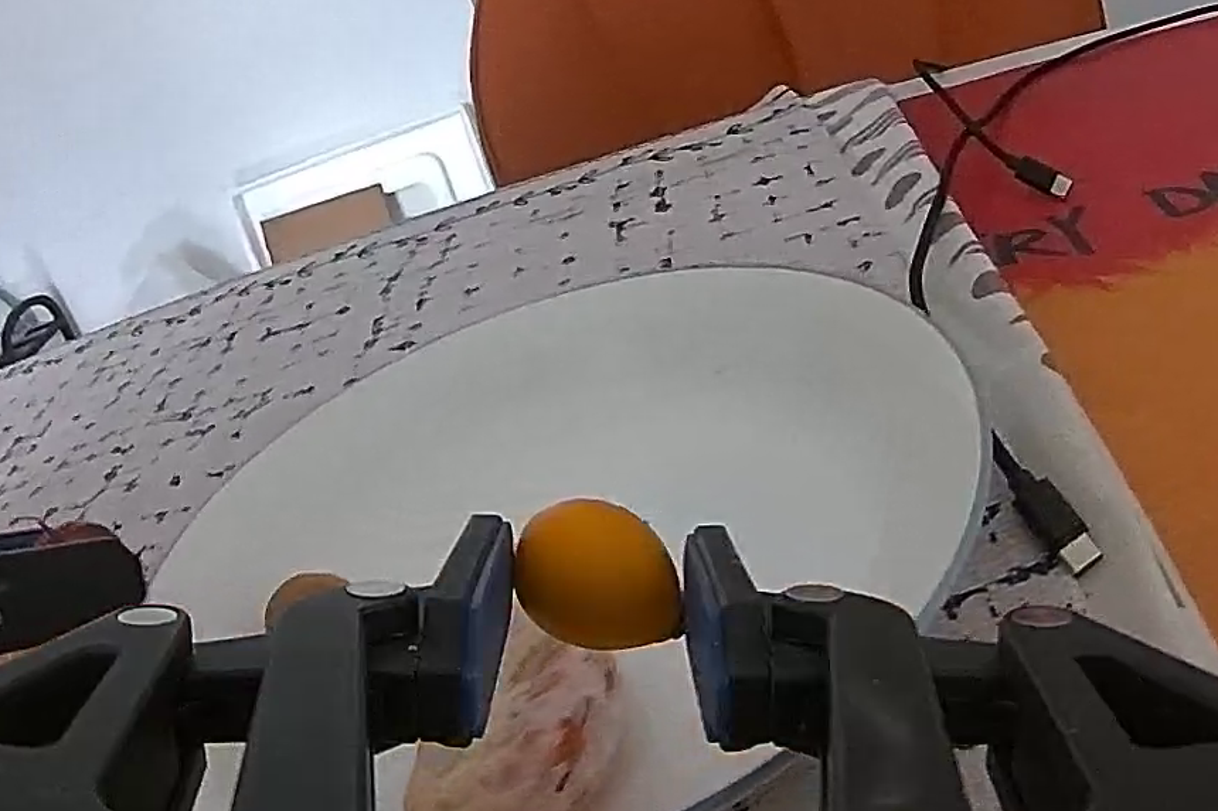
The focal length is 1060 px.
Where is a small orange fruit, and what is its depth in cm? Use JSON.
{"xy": [596, 576], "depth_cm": 12.4}
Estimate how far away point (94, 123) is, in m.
1.790
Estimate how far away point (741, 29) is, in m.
0.789
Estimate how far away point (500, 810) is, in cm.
17.1
